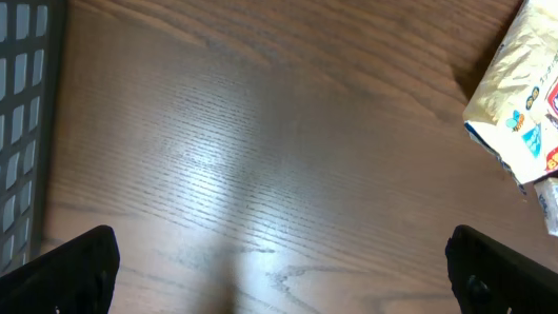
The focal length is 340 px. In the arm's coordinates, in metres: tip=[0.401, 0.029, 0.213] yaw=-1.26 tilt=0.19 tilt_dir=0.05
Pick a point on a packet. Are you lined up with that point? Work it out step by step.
Packet: at (537, 110)
Where the gripper would land: (266, 97)
Gap right in the image: about 0.211 m
Gap up in the image: about 0.000 m
Image right, in the arm's axes = (cos(yaw), sin(yaw)) = (cos(-1.26), sin(-1.26)) = (0.306, -0.952)
Image up, in the arm's axes = (-sin(yaw), cos(yaw)) = (0.952, 0.306)
Move = gap right * image right + gap up * image up = 0.211 * (0.306, -0.952) + 0.000 * (0.952, 0.306) = (0.065, -0.201) m
Goal = tip + move = (0.401, 0.029) + (0.065, -0.201) = (0.466, -0.172) m
Length of the move = sqrt(0.065^2 + (-0.201)^2) = 0.211 m
Lined up (within 0.02 m)? 0.211 >= 0.02, so no
